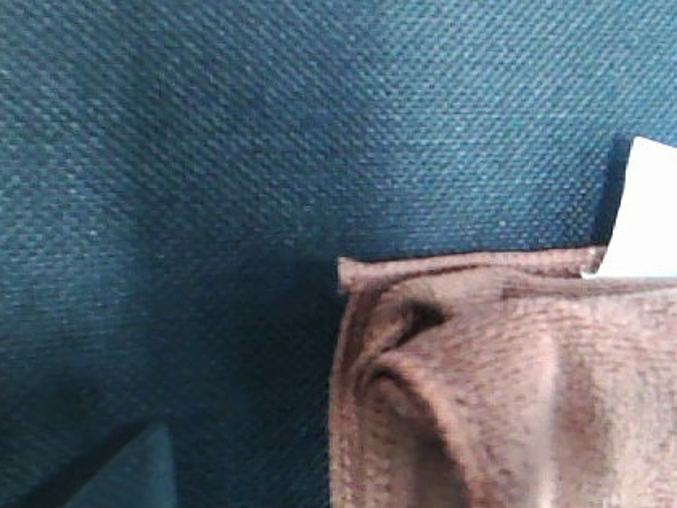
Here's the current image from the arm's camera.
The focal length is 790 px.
Moving straight along its axis, the tool tip reaches the level of the blue cloth at [179, 111] after 3.8 cm.
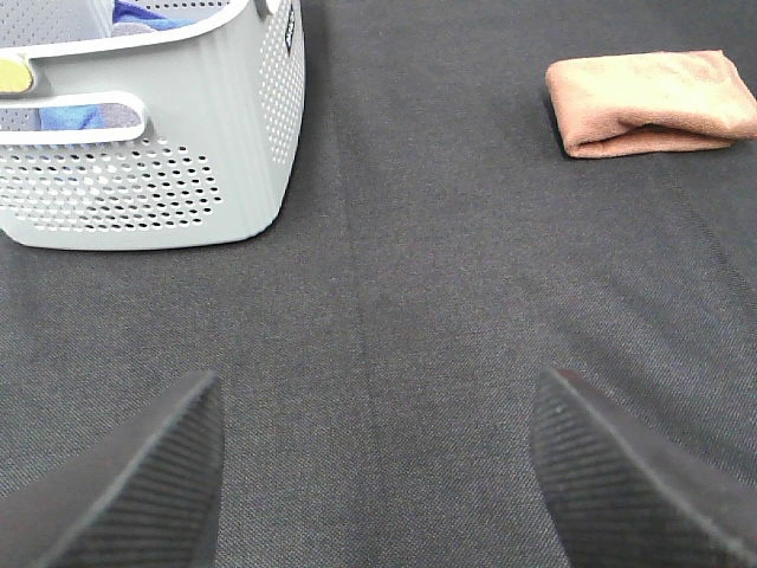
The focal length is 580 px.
Moving straight along its axis, the tool tip reaches the level of the blue cloth at [85, 117] after 35.3 cm.
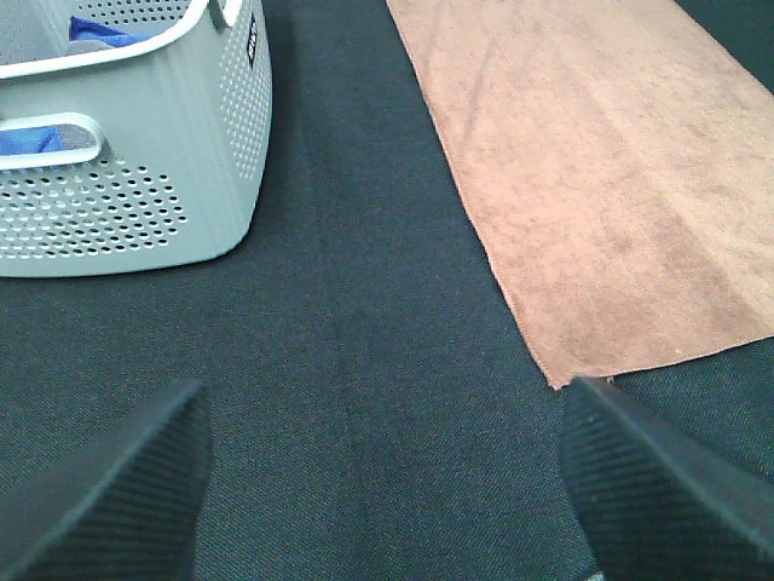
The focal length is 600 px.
Moving straight along its axis, the tool tip reaches the level of the grey perforated basket at [162, 118] after 27.5 cm.
